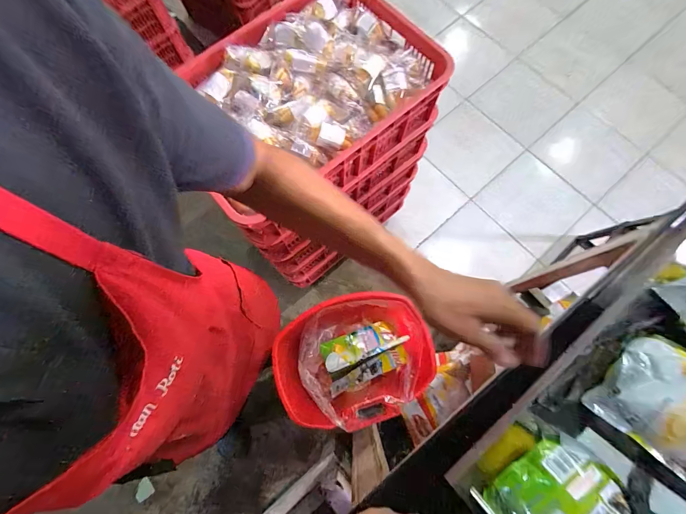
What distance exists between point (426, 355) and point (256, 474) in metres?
0.94

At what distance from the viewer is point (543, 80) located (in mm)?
1838

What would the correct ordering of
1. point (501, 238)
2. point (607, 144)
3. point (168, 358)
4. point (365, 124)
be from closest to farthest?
1. point (168, 358)
2. point (365, 124)
3. point (501, 238)
4. point (607, 144)

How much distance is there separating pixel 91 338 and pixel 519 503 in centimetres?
44.0

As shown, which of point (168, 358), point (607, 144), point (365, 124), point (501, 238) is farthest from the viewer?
point (607, 144)

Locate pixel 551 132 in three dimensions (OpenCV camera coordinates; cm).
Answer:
(123.5, -73.5, 192.8)

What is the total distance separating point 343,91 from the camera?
0.72m

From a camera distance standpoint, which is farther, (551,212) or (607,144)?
(607,144)

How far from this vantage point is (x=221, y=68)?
74.2 cm

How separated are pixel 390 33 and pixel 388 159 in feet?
0.99

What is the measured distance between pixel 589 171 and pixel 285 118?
195.5 centimetres

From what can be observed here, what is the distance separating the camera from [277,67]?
2.408 ft

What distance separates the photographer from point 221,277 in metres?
0.58

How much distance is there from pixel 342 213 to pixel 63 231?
242 millimetres

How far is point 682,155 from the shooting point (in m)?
1.58

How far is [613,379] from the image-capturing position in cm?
39.3

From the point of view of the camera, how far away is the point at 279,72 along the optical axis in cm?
72.8

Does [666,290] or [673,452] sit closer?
[673,452]

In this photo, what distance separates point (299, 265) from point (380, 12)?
2.343 ft

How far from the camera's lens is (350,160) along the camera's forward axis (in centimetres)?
71.4

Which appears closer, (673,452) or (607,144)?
(673,452)

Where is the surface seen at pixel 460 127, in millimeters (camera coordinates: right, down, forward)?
(586, -648, 1627)

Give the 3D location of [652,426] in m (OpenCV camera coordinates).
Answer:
(0.339, 0.186, 0.357)
